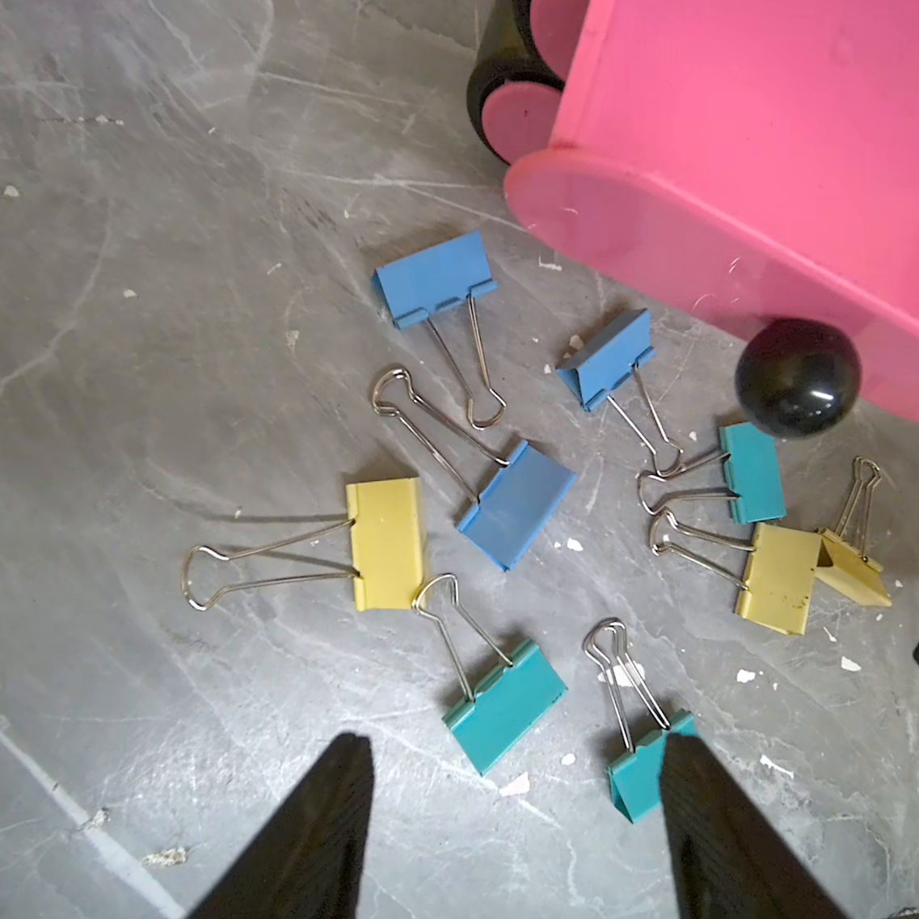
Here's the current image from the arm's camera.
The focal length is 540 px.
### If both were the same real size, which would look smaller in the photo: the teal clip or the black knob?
The teal clip

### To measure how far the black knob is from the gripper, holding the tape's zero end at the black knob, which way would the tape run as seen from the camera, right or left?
Left

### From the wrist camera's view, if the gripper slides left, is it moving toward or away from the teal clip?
Away from

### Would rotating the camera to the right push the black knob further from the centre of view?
No

